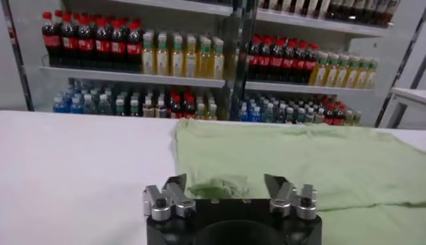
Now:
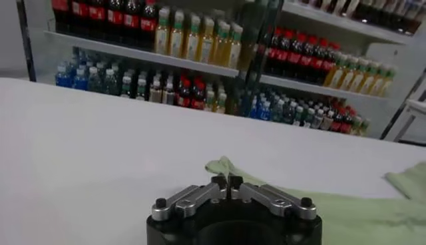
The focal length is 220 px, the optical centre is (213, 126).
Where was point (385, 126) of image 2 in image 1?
[377, 116]
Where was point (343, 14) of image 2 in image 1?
[317, 16]
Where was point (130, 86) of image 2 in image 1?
[124, 107]
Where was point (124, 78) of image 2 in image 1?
[117, 101]
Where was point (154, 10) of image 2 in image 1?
[138, 35]
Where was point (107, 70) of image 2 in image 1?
[101, 96]
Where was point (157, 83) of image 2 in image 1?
[149, 102]
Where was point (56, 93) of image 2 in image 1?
[46, 119]
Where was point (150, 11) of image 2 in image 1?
[135, 36]
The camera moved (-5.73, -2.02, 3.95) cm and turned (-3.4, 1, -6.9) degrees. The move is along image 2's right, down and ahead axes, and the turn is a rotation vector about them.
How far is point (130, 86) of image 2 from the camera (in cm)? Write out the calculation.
In image 1: (124, 107)
Lens distortion: small
With the camera's turn undone = (124, 107) rotated by (3.4, -1, 6.9) degrees = (123, 83)
Shift in x = 123 − 130 = -7 px, too small to triangulate
Estimated depth ≈ 113.3 cm
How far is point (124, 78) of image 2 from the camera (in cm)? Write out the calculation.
In image 1: (117, 101)
Lens distortion: small
With the camera's turn undone = (117, 101) rotated by (3.4, -1, 6.9) degrees = (116, 76)
Shift in x = 116 − 124 = -8 px, too small to triangulate
Estimated depth ≈ 110.1 cm
